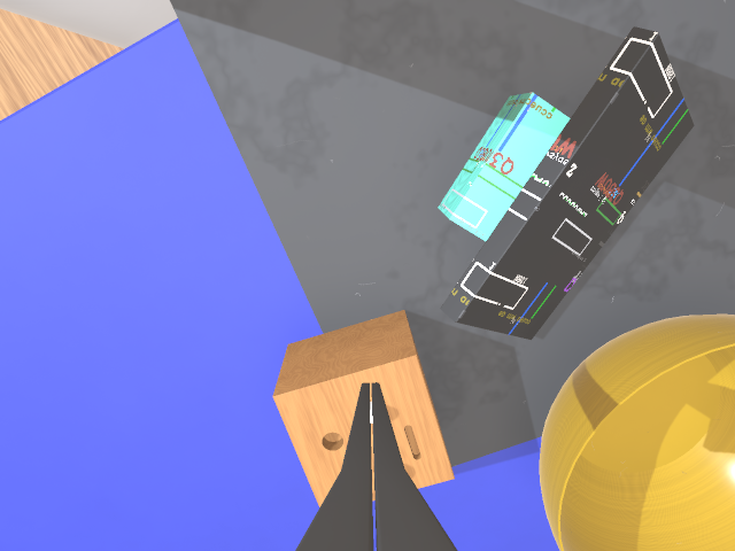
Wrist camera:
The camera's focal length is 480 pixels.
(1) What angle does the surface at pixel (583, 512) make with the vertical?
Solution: 33°.
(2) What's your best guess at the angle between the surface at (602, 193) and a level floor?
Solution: 38°.
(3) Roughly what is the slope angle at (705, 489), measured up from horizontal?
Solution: 51°.
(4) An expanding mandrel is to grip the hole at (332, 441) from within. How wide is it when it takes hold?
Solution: 11 millimeters.
